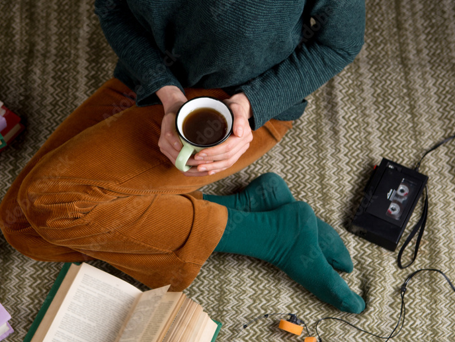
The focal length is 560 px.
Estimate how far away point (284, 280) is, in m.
1.08
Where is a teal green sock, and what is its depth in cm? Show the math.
Location: (289, 249)
Edges: (229, 208), (365, 303)
Size in pixels = √((365 - 229)² + (303 - 208)²) = 166 px
Physical size ≈ 30.1 cm
Distance = focal length × physical size / size in pixels = 560 × 30.1 / 166 = 101.5 cm
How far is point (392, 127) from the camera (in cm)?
114.5
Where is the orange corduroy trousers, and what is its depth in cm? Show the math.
Location: (120, 192)
Edges: (2, 200), (280, 138)
Size in pixels = √((280 - 2)² + (200 - 138)²) = 285 px
Physical size ≈ 45.2 cm
Distance = focal length × physical size / size in pixels = 560 × 45.2 / 285 = 88.8 cm
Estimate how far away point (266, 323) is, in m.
1.06
